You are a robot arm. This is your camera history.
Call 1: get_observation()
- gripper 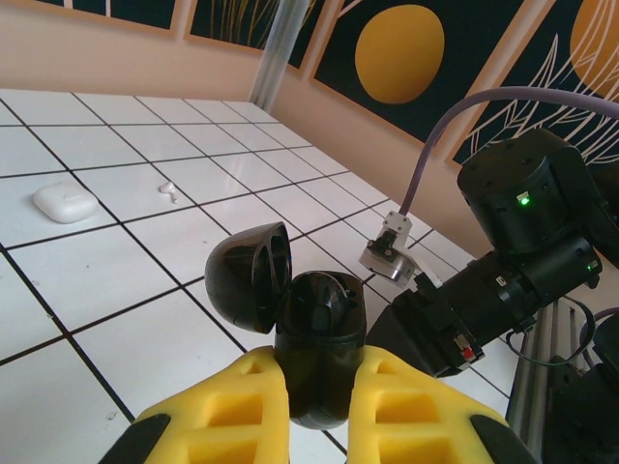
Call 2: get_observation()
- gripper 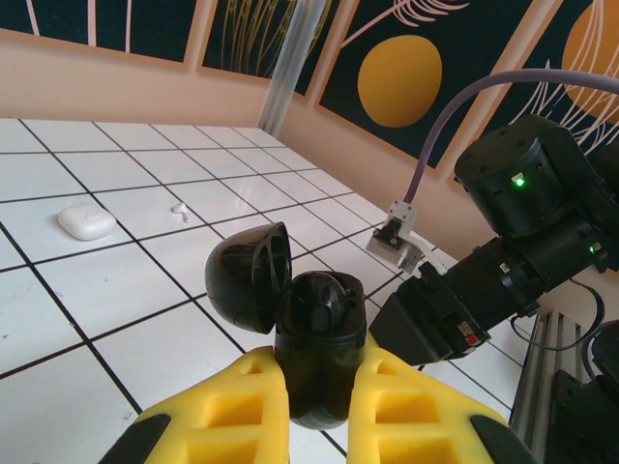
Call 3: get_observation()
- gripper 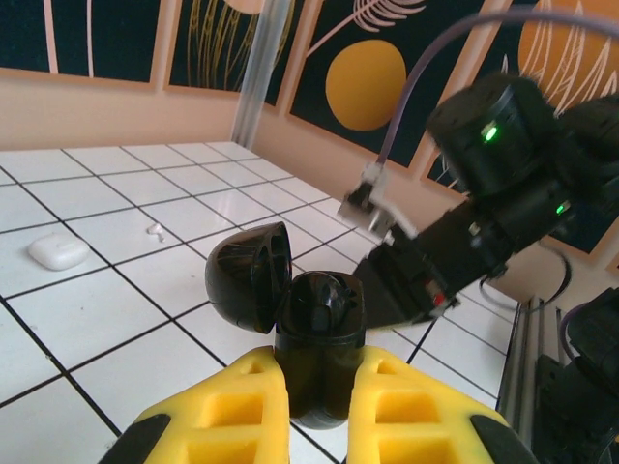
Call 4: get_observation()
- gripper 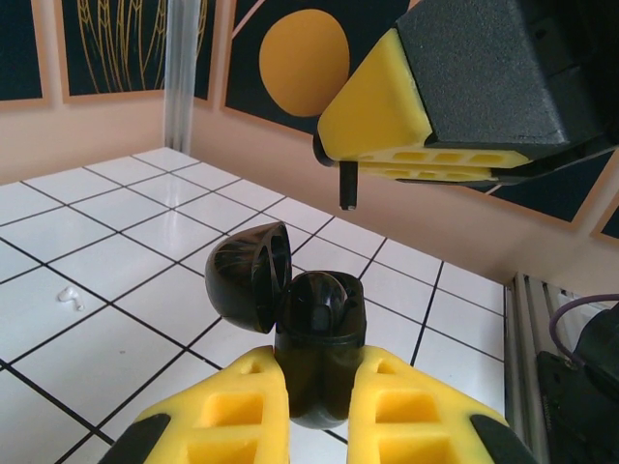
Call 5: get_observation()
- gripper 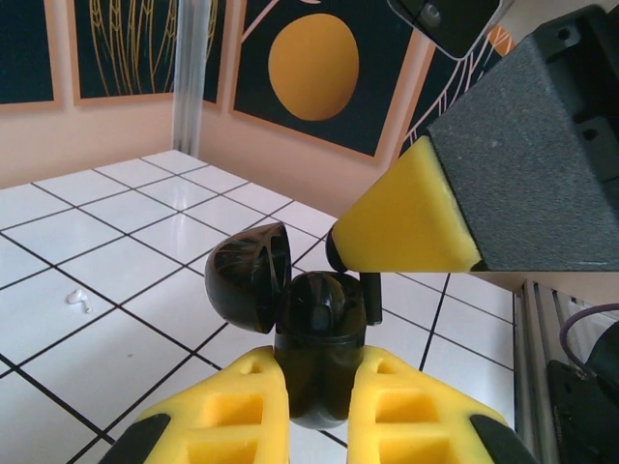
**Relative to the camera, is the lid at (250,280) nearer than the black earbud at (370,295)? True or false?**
true

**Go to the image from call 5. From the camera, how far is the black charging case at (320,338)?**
roughly 78 millimetres

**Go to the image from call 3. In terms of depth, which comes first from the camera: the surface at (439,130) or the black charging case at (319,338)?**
the black charging case at (319,338)

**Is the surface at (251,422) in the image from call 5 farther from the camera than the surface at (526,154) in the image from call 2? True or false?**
false

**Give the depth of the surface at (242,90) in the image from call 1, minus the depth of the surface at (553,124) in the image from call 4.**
764 millimetres

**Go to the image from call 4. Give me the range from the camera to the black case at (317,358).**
roughly 79 millimetres

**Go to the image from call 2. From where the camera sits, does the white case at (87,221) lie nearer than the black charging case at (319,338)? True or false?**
false

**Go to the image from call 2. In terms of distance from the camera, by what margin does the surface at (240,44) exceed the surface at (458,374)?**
roughly 337 millimetres

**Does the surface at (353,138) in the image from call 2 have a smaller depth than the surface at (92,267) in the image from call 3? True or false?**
false

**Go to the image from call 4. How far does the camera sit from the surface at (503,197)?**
roughly 625 millimetres

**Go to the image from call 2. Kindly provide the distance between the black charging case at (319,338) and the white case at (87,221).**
roughly 373 millimetres

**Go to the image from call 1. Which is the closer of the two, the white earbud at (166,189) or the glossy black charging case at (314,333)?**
the glossy black charging case

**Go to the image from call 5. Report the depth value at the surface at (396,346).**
roughly 433 millimetres

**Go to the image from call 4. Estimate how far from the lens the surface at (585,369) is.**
roughly 359 millimetres

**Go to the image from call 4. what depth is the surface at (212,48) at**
roughly 740 millimetres

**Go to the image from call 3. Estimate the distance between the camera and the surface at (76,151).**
roughly 611 millimetres

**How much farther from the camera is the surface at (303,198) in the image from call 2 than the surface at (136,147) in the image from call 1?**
160 millimetres

